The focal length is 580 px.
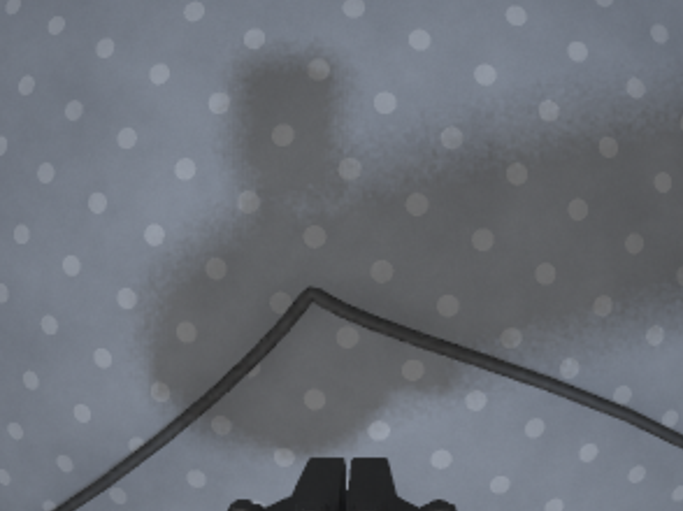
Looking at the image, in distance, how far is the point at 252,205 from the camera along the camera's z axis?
21.3cm

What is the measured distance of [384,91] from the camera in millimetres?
208

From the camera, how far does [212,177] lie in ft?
0.700

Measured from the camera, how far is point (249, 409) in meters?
0.220

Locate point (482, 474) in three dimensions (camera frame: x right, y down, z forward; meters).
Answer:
(0.055, 0.088, 0.218)

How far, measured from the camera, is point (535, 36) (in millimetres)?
203

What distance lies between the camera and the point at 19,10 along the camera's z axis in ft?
0.694

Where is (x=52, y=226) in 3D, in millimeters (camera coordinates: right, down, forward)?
(-118, -12, 218)

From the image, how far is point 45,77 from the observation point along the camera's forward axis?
0.700 feet

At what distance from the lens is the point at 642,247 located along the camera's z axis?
208mm

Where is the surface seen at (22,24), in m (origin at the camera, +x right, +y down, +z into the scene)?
(-0.138, -0.098, 0.212)

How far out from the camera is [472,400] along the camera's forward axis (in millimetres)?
215
